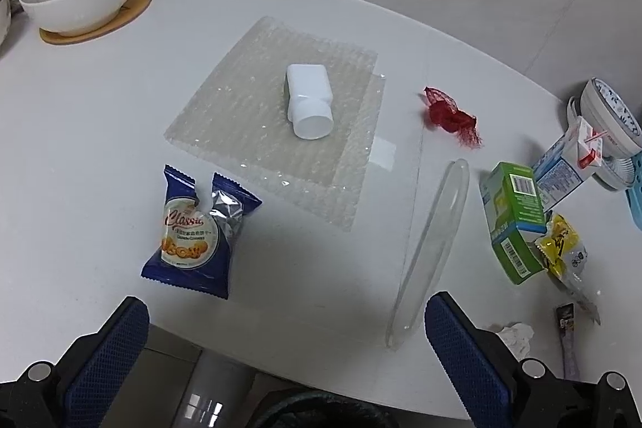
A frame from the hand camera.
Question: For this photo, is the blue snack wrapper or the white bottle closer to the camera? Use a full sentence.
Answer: Between the blue snack wrapper and the white bottle, the one that comes first in depth is the blue snack wrapper.

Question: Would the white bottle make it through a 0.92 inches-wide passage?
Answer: nope

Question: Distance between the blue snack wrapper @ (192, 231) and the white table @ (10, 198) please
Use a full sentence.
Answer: The white table lies at a distance from the blue snack wrapper of about 8.0 inches.

